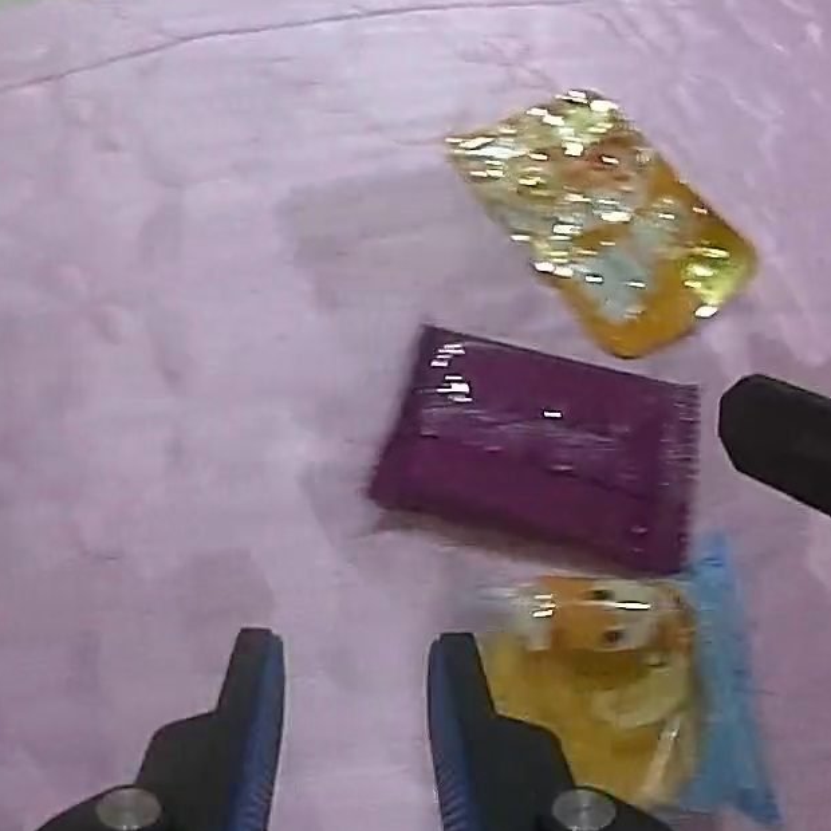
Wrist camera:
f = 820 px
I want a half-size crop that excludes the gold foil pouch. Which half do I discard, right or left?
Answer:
Right
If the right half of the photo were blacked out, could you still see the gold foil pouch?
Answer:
No
